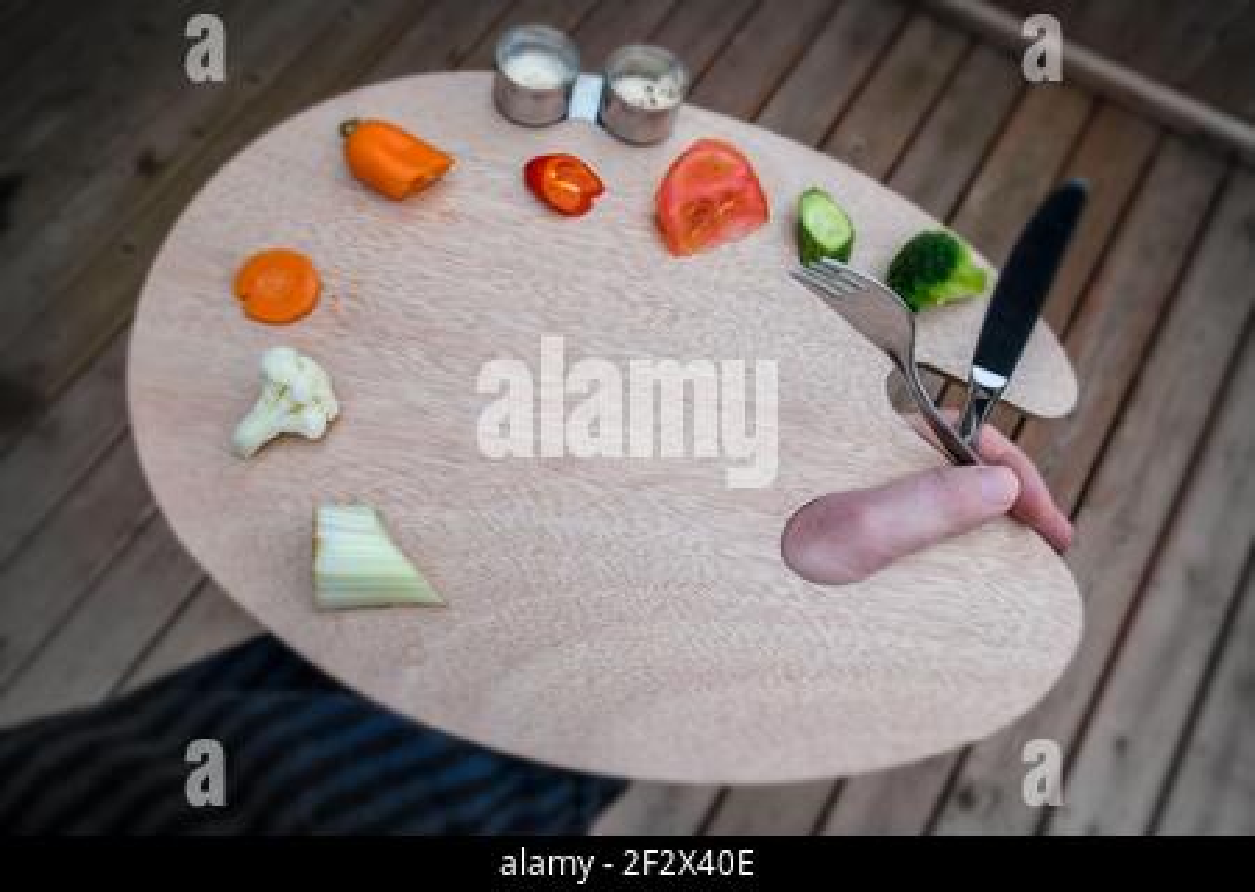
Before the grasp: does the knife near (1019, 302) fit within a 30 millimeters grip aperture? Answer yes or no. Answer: Yes.
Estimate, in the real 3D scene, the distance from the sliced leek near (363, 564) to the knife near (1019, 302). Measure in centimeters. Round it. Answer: 25
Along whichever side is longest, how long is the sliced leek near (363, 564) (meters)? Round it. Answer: 0.05
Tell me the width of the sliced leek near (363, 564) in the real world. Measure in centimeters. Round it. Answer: 4
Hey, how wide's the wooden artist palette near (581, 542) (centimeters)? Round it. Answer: 25
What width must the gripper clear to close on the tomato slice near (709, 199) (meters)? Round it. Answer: 0.04
